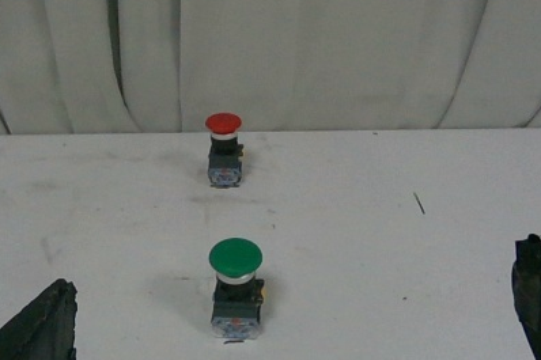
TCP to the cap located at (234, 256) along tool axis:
23 centimetres
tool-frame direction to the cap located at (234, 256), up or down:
down
